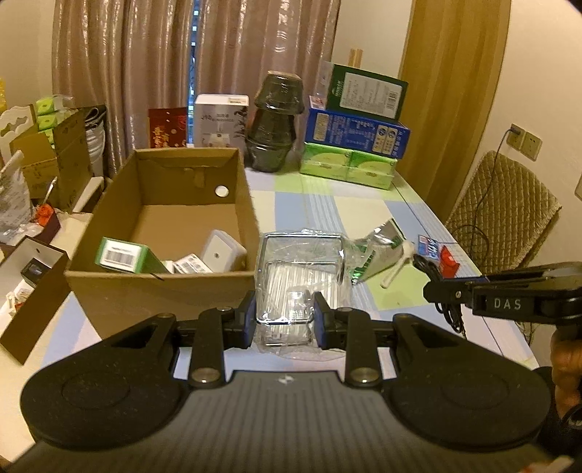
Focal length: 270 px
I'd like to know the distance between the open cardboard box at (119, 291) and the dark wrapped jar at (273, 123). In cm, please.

54.9 cm

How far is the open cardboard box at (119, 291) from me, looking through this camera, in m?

0.226 m

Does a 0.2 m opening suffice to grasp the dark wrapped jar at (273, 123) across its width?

yep

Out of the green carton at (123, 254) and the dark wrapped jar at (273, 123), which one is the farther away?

the dark wrapped jar

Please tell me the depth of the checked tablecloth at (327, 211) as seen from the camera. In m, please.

0.615 m

